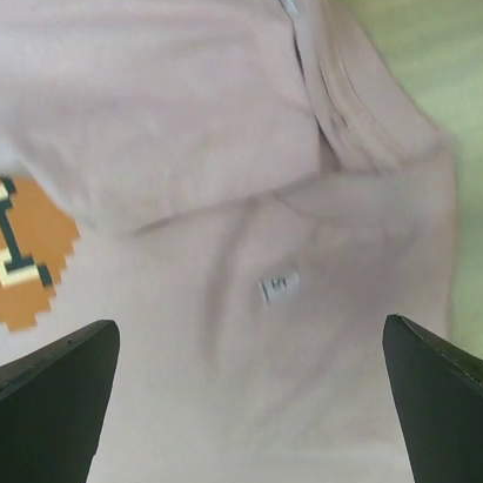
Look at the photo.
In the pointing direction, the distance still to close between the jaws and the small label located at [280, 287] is 2.4 inches.
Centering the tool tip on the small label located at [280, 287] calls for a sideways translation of 0.5 inches to the right.
